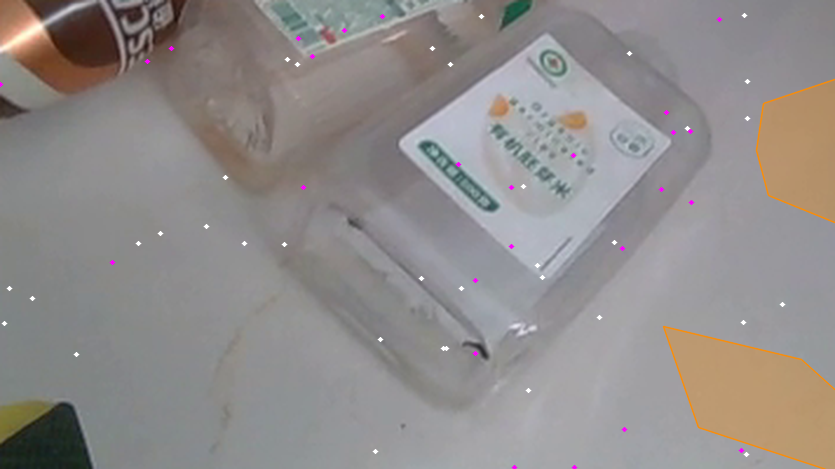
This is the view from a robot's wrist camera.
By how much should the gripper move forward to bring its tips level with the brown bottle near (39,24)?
Looks like 17.2 cm.

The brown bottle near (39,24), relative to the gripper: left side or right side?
Left for the brown bottle near (39,24).

